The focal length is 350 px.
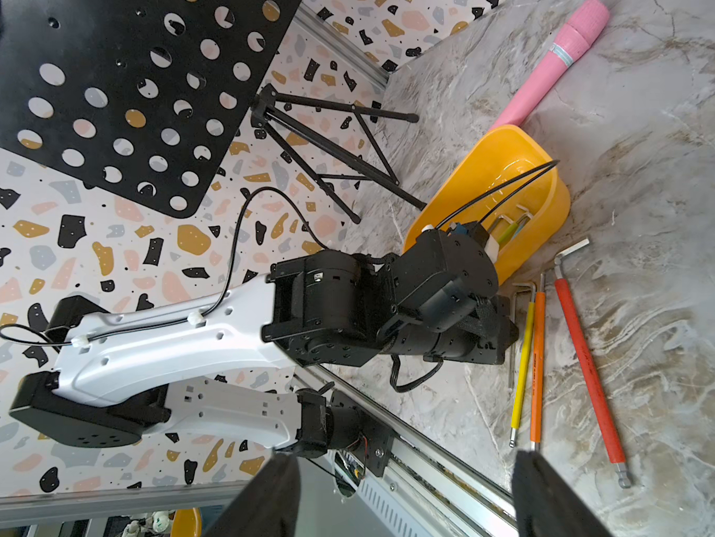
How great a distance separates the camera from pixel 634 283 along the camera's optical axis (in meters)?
0.32

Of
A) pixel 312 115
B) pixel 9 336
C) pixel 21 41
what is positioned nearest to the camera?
pixel 21 41

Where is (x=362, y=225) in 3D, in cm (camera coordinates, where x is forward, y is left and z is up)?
(82.4, -1.9, 9.4)

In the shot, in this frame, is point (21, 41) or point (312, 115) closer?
point (21, 41)

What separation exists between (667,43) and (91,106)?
70.1 cm

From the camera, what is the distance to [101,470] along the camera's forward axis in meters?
0.73

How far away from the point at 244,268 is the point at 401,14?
0.62 metres

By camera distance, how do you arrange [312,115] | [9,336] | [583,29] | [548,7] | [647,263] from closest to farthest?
[647,263], [583,29], [548,7], [9,336], [312,115]

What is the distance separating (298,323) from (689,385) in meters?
0.33

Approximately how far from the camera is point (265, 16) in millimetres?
493

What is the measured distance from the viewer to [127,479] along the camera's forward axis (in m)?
0.75

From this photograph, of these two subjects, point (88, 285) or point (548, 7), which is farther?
point (88, 285)

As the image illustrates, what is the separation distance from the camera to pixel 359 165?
0.64 m

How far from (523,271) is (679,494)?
0.25 meters

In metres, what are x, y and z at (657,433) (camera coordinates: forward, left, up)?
(0.274, -0.266, -0.136)

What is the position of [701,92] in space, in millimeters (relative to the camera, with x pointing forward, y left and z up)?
(307, -348, 166)

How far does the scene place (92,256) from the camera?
2.340 ft

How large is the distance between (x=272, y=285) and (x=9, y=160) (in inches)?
25.15

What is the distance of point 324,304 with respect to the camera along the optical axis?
263mm

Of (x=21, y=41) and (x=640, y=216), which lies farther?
(x=21, y=41)

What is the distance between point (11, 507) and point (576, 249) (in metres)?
0.94

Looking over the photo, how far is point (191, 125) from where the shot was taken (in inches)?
21.36

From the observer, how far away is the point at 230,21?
1.606 feet
